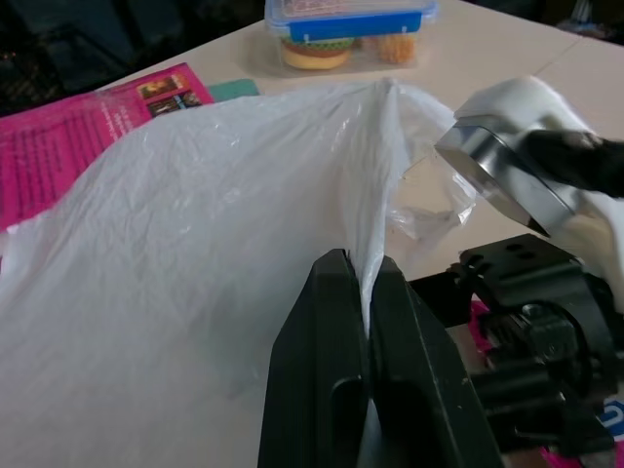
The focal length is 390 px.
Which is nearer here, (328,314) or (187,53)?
(328,314)

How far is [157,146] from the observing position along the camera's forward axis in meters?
0.143

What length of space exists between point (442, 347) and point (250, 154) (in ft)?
0.329

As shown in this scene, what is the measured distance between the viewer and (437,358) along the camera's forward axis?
61 mm

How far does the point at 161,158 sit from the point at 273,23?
15.24 inches

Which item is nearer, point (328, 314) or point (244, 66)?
point (328, 314)

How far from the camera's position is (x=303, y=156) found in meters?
0.135

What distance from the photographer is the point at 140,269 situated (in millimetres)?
129

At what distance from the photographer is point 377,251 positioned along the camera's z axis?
77 mm

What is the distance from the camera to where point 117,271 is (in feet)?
0.429

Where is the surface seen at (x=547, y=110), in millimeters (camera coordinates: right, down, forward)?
(60, -32, 97)

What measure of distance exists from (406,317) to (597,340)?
79 mm

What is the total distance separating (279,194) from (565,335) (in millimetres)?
99

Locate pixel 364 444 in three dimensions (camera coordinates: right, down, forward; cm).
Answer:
(0.9, 3.4, 6.2)

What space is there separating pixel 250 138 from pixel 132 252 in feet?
0.188

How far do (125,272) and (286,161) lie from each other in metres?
0.067

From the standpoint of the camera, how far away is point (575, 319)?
0.114 metres

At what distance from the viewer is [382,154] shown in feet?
0.306

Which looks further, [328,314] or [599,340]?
[599,340]

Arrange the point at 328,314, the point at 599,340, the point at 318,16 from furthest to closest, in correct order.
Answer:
the point at 318,16
the point at 599,340
the point at 328,314

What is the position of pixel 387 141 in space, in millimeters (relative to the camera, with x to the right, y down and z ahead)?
(19, -23, 95)

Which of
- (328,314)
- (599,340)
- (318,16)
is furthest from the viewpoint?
(318,16)

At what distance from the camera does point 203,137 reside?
0.142m
